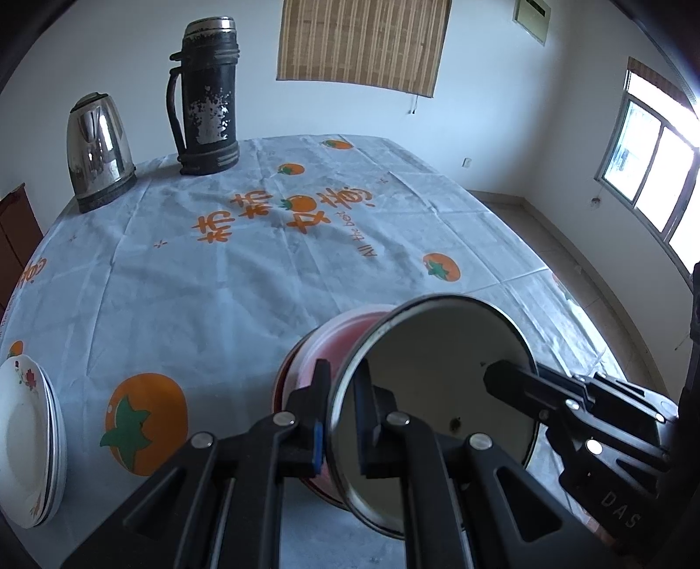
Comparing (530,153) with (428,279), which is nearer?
(428,279)

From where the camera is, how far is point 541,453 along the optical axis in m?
0.172

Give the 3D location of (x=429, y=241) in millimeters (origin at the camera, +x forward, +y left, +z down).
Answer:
(362, -125, -82)

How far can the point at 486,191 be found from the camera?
8.157 feet

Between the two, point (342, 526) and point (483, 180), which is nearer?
point (342, 526)

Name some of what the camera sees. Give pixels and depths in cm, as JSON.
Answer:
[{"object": "tilted enamel bowl", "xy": [442, 372], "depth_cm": 13.0}]

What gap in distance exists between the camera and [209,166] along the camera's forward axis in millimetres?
432

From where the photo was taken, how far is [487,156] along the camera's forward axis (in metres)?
2.139

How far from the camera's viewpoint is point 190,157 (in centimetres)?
41.3

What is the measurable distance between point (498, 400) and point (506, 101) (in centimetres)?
290.4

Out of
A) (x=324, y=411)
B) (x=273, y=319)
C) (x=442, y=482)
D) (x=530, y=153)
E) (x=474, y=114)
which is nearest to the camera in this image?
(x=442, y=482)

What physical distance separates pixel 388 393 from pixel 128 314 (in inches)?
10.86

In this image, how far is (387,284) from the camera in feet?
0.959

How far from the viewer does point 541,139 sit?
2059mm

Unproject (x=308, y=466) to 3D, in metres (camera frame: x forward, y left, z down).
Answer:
(0.065, 0.010, 0.048)

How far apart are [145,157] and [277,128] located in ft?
3.075

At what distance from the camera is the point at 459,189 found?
0.525 m

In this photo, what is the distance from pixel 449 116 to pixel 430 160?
1.510 feet
